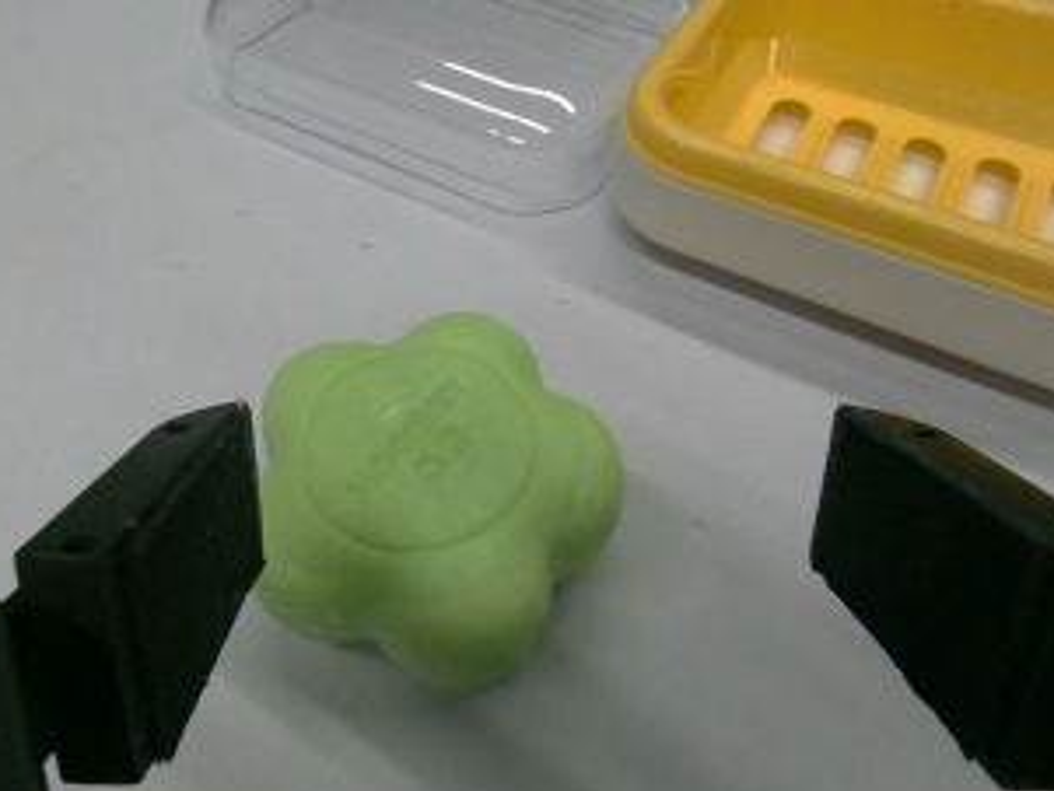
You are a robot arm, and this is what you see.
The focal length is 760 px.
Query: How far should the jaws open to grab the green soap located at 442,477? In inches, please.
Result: around 2.4 inches
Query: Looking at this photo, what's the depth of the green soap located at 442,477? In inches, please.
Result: around 4.6 inches
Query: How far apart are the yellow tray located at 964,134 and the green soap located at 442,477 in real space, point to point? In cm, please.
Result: around 17.3 centimetres
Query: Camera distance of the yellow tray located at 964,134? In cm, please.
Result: around 19.4 centimetres
